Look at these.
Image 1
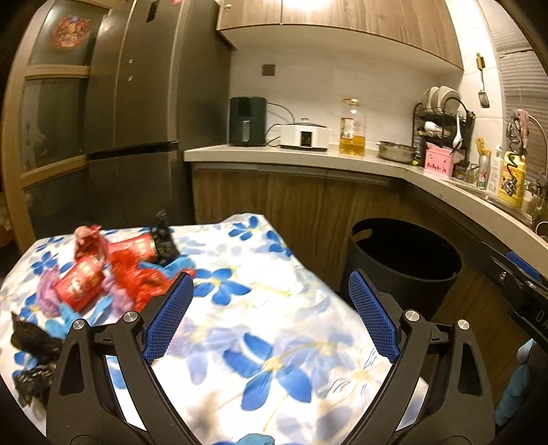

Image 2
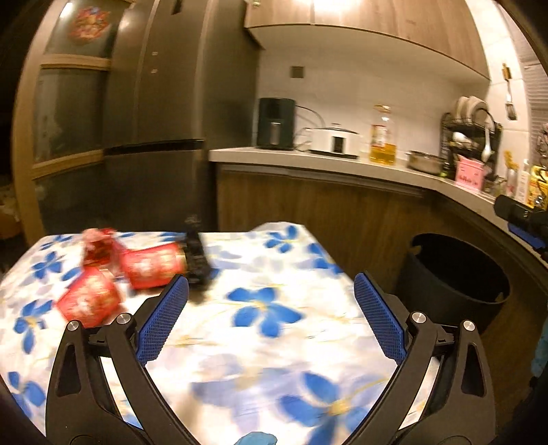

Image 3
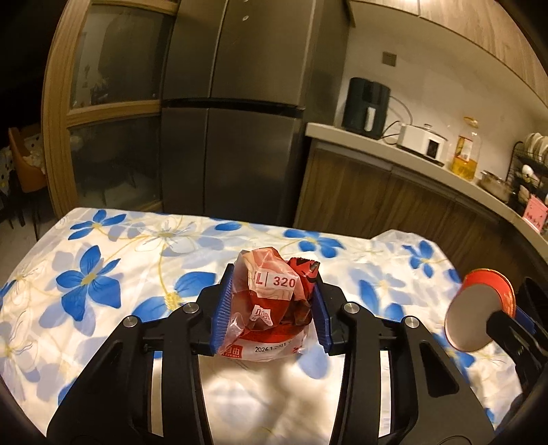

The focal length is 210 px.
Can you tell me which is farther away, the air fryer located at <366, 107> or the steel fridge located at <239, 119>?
the air fryer
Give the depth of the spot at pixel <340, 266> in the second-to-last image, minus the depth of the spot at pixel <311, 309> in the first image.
633mm
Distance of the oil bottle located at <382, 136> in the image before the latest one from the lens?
approximately 940mm
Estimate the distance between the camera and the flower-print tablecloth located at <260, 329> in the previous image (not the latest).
approximately 209mm
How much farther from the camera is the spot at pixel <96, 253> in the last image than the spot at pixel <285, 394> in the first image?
38mm
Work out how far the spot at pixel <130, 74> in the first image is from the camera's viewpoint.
approximately 626mm
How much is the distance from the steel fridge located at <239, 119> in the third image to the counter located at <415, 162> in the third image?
approximately 632mm
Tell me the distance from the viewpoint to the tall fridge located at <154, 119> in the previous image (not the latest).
approximately 722mm
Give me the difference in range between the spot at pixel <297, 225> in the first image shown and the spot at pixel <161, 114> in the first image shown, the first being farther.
approximately 234mm
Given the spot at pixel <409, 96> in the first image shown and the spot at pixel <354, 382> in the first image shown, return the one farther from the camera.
the spot at pixel <409, 96> in the first image shown
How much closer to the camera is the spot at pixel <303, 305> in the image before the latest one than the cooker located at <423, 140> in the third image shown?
438mm
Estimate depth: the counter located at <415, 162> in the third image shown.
approximately 577mm
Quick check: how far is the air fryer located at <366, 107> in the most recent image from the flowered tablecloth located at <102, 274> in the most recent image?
approximately 1064mm
